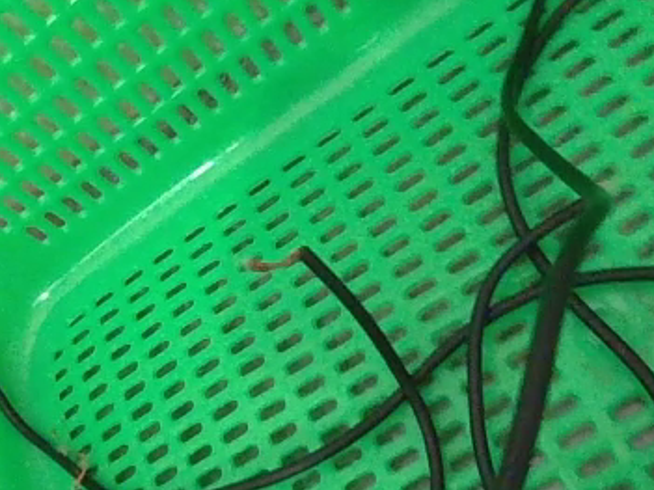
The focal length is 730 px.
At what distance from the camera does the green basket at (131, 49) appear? Approximately 18.6 centimeters.
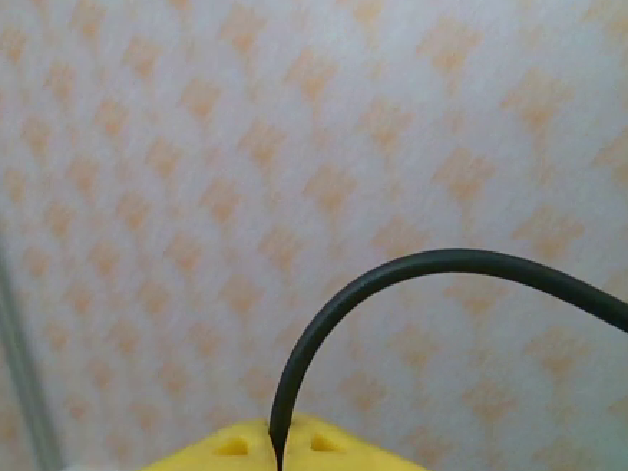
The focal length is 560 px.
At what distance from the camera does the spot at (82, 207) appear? Approximately 76.8 centimeters.
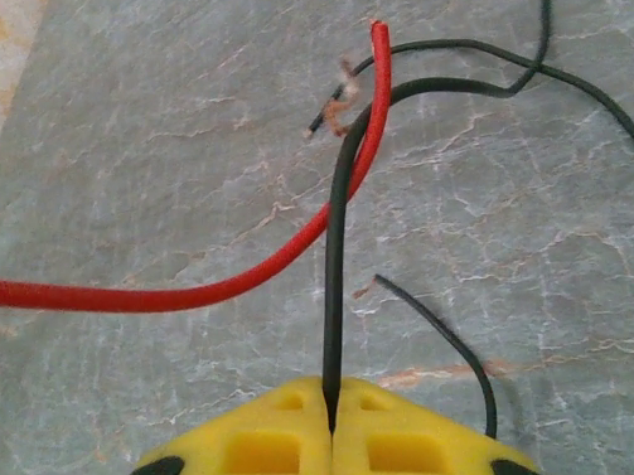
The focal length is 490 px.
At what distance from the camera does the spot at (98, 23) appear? Approximately 45.2 centimeters.
